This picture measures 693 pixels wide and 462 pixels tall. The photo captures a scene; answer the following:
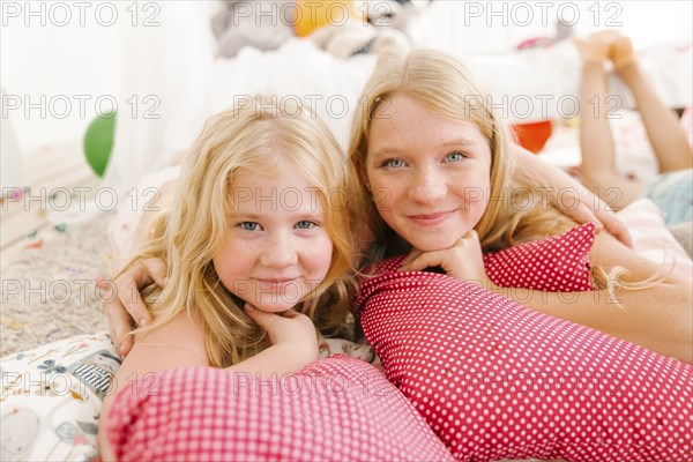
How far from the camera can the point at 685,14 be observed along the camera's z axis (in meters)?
2.19

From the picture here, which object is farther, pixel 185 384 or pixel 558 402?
pixel 558 402

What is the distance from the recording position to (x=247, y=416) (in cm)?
51

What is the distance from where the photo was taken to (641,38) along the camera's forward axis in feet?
7.53

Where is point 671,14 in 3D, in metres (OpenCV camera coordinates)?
(1.18, -0.79, 2.24)

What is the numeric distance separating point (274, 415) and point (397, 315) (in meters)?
0.34

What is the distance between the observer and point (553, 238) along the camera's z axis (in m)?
0.92

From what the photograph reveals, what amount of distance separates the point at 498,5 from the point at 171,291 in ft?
6.70

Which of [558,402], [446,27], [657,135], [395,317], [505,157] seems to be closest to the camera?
[558,402]

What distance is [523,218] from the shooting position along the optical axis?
3.54ft

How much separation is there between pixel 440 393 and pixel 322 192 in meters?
0.33

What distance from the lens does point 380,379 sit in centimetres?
71

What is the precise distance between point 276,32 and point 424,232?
4.56ft

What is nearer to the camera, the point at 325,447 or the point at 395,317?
the point at 325,447

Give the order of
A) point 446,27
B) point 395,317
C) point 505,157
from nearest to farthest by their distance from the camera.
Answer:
point 395,317 < point 505,157 < point 446,27

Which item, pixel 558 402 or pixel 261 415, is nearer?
pixel 261 415

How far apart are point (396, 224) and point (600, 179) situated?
778 mm

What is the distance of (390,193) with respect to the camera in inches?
38.4

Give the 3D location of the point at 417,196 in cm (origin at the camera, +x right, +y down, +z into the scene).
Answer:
(11, -5, 93)

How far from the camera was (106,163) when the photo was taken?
2.08 metres

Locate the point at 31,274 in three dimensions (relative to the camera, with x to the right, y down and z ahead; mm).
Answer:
(-723, 99, 1413)

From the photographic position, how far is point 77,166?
2607 mm

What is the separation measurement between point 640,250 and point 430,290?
50cm
